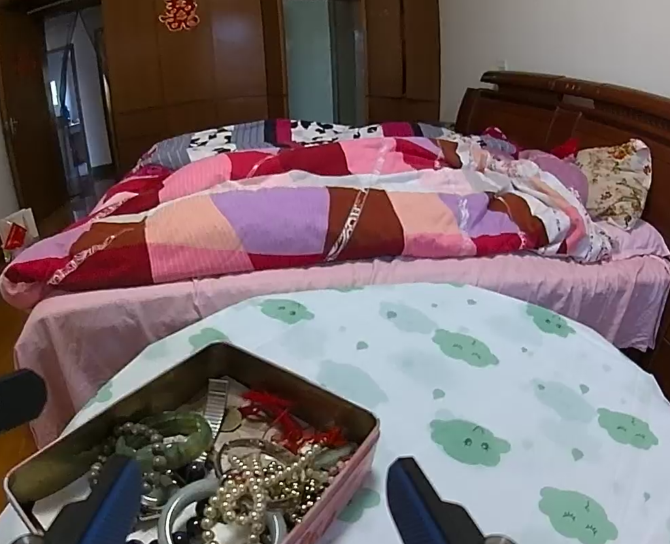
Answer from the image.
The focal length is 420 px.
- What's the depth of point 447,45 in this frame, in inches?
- 119.7 in
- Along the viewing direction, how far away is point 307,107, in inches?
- 150.6 in
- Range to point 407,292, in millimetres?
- 485 mm
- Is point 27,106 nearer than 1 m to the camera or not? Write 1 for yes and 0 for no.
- 0
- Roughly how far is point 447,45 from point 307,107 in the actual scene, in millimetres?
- 1479 mm
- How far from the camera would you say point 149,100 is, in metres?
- 2.813 m
